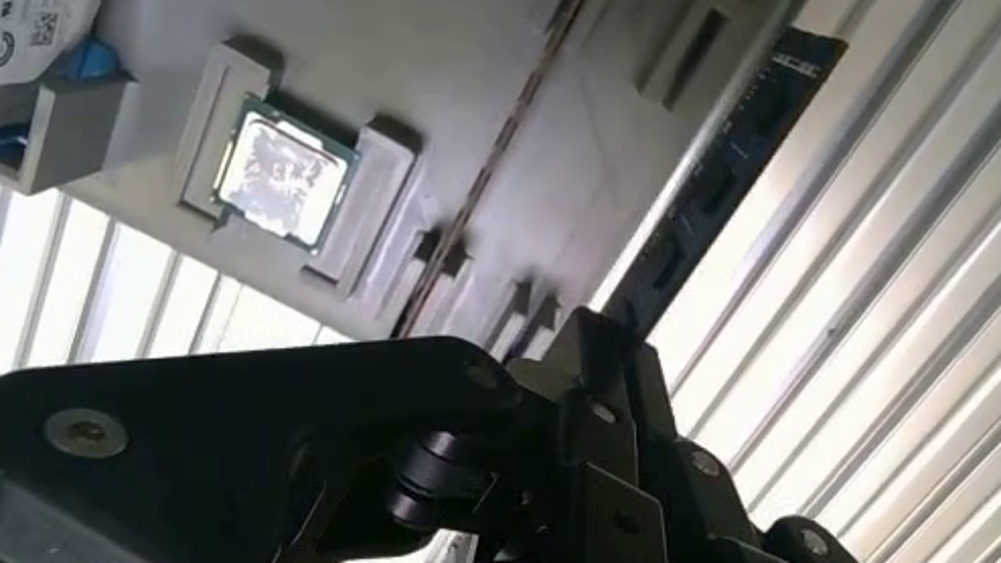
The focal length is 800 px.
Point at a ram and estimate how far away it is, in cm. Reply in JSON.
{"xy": [740, 156], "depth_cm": 13.7}
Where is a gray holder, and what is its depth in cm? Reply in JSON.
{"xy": [406, 27], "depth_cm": 23.6}
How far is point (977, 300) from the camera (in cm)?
27.9
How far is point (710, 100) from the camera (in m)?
0.243
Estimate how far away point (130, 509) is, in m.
0.068
